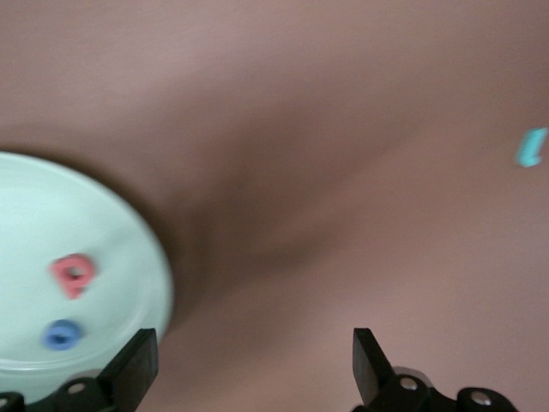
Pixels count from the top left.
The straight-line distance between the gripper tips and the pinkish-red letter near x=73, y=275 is 6.2 inches.
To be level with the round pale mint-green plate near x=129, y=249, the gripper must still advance 3.0 inches.
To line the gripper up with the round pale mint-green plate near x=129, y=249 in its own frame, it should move 3.8 inches to the left and 1.1 inches up.
